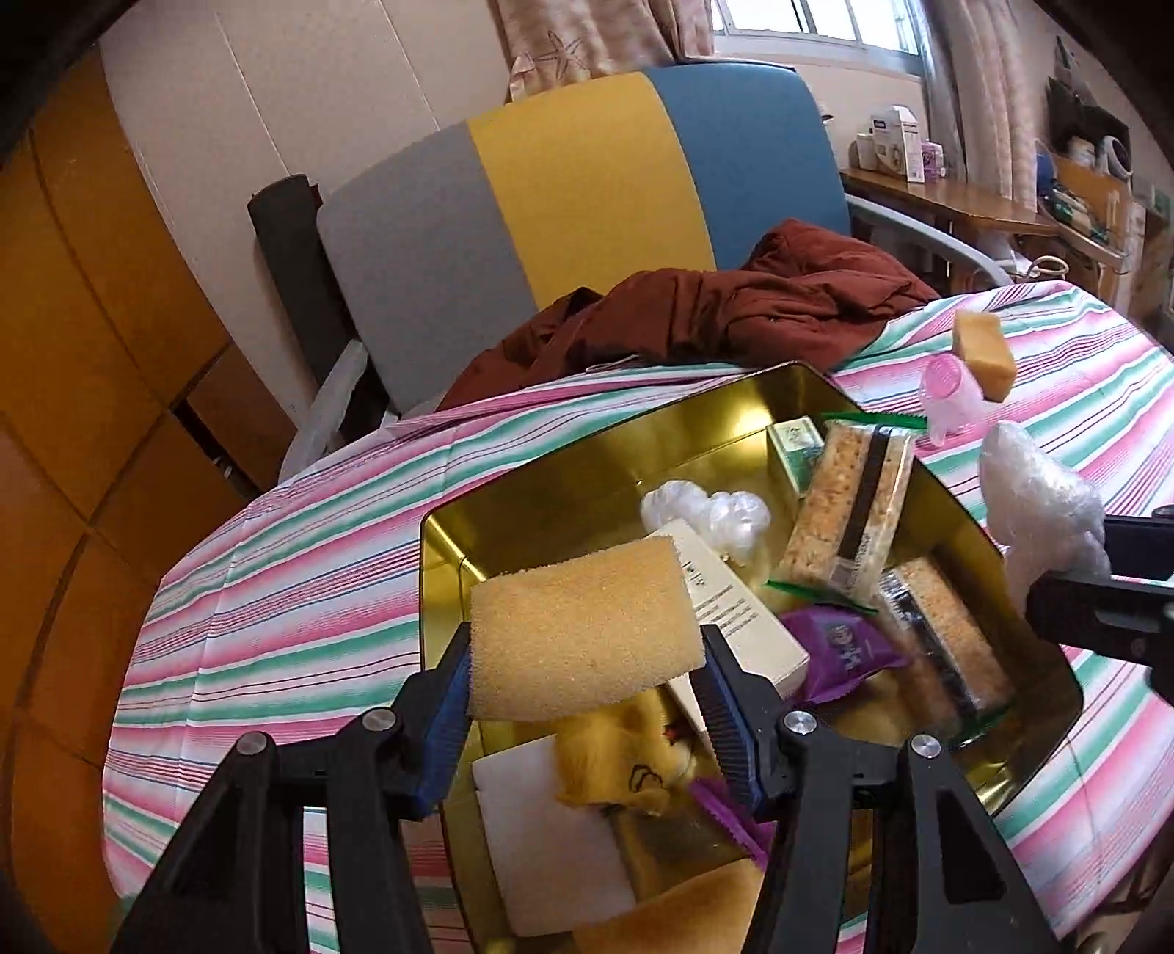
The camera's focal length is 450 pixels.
What's the physical length of the flat yellow sponge at [582, 635]?
[1] 5.0 cm
[2] 2.7 cm

1

Is the purple packet at [844, 645] nearer the camera than the flat yellow sponge at [582, 635], or is it the reverse?
[1] the flat yellow sponge
[2] the purple packet

1

whats closer to the camera the yellow cloth at [630, 756] or the gold tin at [514, 514]
[1] the yellow cloth
[2] the gold tin

1

